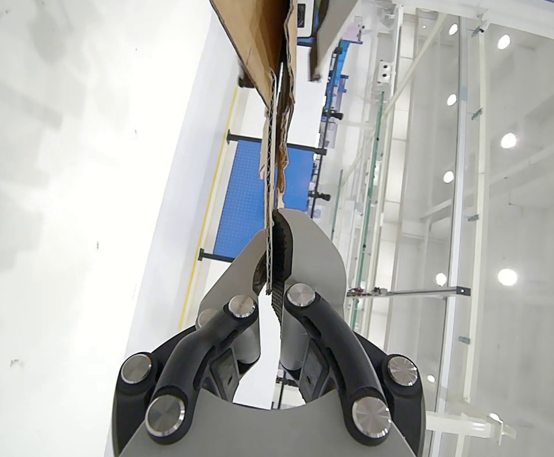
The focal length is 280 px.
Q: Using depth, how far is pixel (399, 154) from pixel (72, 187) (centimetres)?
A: Approx. 570.0 centimetres.
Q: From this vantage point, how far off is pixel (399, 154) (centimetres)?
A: Approx. 523.3 centimetres.
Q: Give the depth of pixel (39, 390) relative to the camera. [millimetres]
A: Approx. 318 millimetres.
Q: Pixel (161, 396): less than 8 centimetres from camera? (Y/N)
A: Y.
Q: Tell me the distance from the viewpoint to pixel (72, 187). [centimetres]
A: Approx. 32.0 centimetres.
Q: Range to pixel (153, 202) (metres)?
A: Approx. 0.502 metres.
